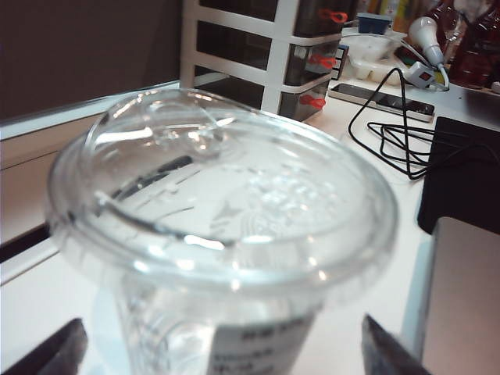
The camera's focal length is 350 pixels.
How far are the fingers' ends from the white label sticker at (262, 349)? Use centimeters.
1.2 cm
